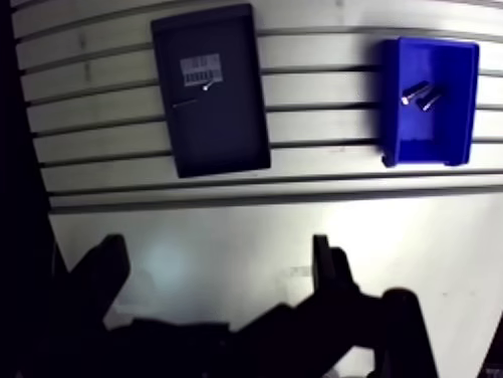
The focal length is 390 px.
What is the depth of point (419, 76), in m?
0.469
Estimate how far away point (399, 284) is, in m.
0.596
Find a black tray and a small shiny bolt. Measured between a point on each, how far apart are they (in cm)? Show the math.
Black tray: at (204, 39), depth ≈ 44.4 cm
Small shiny bolt: at (422, 86), depth ≈ 47.0 cm
Offset across the image ≈ 28.6 cm
Depth offset = 47.0 − 44.4 = 2.6 cm
Distance = √(offset across the image² + depth offset²) = √(28.6² + 2.6²) = 28.7 cm
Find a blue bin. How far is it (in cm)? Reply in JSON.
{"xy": [427, 137], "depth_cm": 50.4}
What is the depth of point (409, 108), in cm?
48.7
